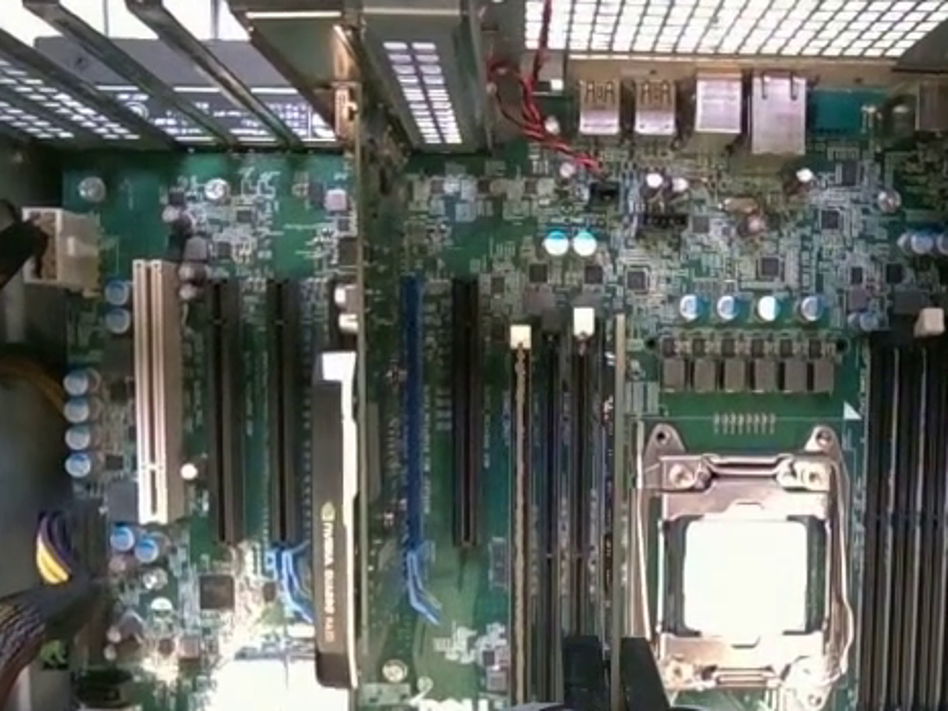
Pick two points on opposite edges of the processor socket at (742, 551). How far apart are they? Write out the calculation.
Physical span ≈ 8.2 cm
Edges: (740, 456), (747, 687)
Span in pixels = √((747 - 740)² + (687 - 456)²) = 231 px
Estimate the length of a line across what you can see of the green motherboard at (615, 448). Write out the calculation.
Physical span ≈ 28.4 cm
Edges: (91, 497), (913, 421)
Span in pixels = √((913 - 91)² + (497 - 421)²) = 826 px
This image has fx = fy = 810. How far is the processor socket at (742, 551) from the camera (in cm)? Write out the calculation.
Depth = focal length × physical span / span in pixels = 810 × 8.2 / 231 = 28.8 cm
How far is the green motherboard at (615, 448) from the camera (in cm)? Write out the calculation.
Depth = focal length × physical span / span in pixels = 810 × 28.4 / 826 = 27.8 cm
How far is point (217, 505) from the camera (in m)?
0.27
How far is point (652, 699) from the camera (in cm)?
12.1
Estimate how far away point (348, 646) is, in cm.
21.1
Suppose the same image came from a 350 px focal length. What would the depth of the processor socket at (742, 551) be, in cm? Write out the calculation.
Depth = focal length × physical span / span in pixels = 350 × 8.2 / 231 = 12.4 cm
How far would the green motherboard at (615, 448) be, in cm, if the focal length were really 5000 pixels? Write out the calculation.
Depth = focal length × physical span / span in pixels = 5000 × 28.4 / 826 = 171.9 cm
